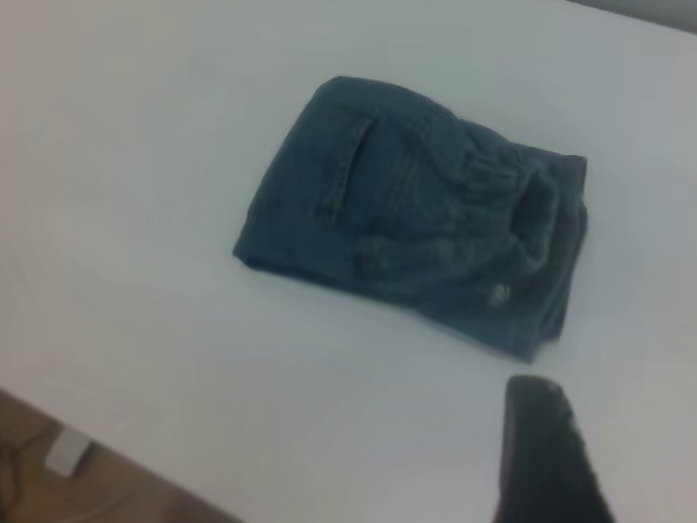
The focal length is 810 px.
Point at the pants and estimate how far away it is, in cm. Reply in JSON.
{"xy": [388, 207], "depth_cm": 66.6}
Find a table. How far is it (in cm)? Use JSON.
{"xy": [122, 86], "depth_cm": 82.5}
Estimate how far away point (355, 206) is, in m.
0.667
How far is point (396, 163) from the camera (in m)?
0.675
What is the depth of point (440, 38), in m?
0.815
